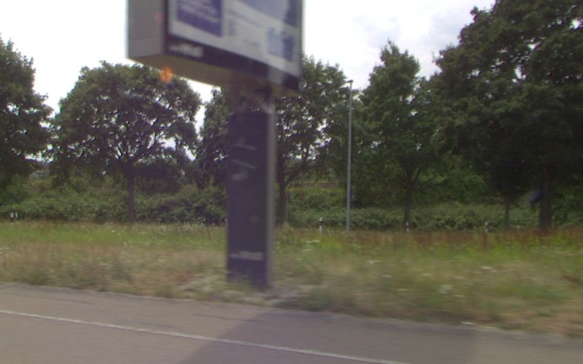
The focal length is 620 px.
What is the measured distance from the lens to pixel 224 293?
7.43 m

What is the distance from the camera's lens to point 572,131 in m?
31.5

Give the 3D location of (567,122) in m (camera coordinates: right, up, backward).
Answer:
(12.87, 2.69, -32.12)

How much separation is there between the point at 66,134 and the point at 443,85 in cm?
2164

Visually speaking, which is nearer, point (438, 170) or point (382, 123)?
point (382, 123)

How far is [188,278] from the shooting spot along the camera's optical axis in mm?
8957

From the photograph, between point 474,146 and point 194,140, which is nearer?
point 474,146

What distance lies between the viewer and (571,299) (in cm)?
692

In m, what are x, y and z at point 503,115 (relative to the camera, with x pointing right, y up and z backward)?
(9.08, 2.77, -29.17)

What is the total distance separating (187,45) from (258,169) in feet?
7.63

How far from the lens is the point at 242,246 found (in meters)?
8.30

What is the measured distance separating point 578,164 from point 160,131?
2260cm

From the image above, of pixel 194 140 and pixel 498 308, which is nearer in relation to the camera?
pixel 498 308

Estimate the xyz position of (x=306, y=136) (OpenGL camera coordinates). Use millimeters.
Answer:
(814, 2827, -41171)

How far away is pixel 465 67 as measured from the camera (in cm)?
3279

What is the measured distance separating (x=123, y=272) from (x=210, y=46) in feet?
11.4

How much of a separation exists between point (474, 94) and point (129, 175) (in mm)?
20563

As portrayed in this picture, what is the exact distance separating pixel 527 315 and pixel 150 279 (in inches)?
181

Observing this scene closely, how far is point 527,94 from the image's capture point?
96.3 feet

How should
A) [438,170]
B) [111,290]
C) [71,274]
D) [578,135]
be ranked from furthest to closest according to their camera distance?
[438,170]
[578,135]
[71,274]
[111,290]

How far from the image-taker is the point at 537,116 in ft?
93.9

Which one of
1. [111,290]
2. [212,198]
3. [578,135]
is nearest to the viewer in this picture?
[111,290]

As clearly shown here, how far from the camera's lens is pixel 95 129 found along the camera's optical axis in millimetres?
38288
